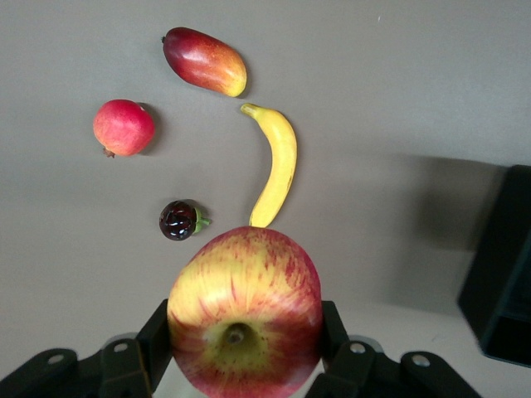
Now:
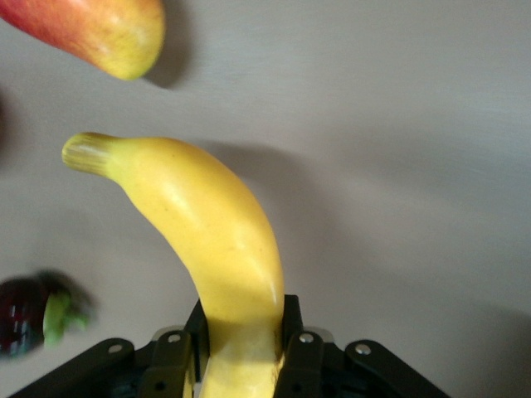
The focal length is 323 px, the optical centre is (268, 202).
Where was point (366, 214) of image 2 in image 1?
[336, 139]
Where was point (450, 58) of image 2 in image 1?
[356, 72]
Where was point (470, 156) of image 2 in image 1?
[371, 108]
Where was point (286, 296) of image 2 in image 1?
on the gripper
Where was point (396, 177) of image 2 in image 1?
[345, 121]
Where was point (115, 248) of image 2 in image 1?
[221, 180]
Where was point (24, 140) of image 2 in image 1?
[171, 133]
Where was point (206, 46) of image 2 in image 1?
[260, 79]
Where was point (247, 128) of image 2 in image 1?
[281, 111]
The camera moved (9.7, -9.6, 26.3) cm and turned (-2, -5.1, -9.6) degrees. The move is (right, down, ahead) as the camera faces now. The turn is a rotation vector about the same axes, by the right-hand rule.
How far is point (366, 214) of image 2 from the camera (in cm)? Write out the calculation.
Same point in image 1: (336, 139)
Lens distortion: small
With the camera's turn undone = (336, 139) rotated by (2, 5.1, 9.6) degrees = (378, 141)
Disparity in y = 141 - 214 = -73 px
Pixels from centre = 141 - 202 = -61 px
Depth = (focal length × move down - pixels from centre × move ahead) / disparity = (323 × (-9.6) - (-61) × 26.3) / (-73) = (-3100.8 - (-1604.3)) / (-73) = -1496.5 / (-73) = 20.5 cm
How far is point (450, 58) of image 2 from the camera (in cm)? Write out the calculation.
Same point in image 1: (356, 72)
Lens distortion: small
With the camera's turn undone = (356, 72) rotated by (2, 5.1, 9.6) degrees = (412, 74)
Disparity in x = 412 - 450 = -38 px
Pixels from centre = 412 - 268 = 144 px
Depth = (focal length × move right - pixels from centre × move ahead) / disparity = (323 × 9.7 - 144 × 26.3) / (-38) = (3133.1 - 3787.2) / (-38) = -654.1 / (-38) = 17.2 cm
